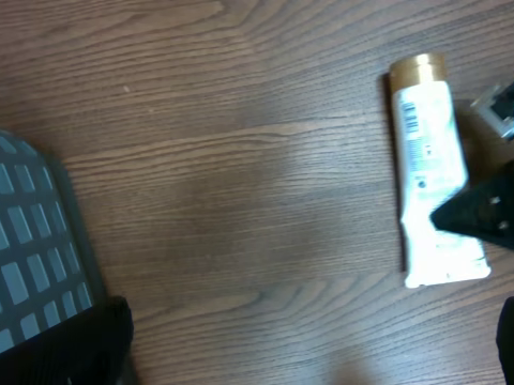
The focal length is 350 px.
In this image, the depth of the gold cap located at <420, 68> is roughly 29.5 cm.
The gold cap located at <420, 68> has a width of 2.4 cm.
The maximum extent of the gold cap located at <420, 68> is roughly 4.7 cm.
